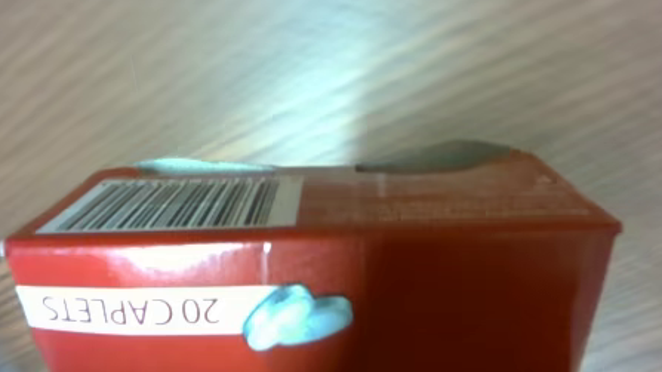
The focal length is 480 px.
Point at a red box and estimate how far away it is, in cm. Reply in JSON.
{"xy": [305, 310], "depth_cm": 5.1}
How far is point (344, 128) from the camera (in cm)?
22.7
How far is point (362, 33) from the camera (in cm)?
21.5
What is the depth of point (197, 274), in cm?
5.0
